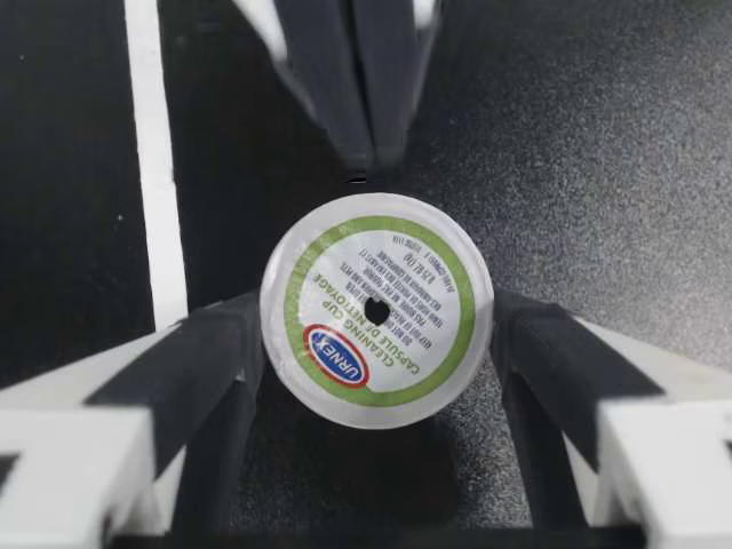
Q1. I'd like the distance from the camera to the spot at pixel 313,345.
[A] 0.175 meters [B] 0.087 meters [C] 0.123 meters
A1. [C]

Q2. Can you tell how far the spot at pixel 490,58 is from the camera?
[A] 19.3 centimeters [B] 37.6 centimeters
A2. [A]

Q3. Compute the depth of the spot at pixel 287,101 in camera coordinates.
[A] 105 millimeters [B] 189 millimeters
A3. [B]

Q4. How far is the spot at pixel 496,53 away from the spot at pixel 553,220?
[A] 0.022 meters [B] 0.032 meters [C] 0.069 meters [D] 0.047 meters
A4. [D]

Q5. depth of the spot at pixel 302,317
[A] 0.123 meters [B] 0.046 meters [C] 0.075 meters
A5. [A]

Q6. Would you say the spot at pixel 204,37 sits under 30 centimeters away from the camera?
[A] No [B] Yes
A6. [B]

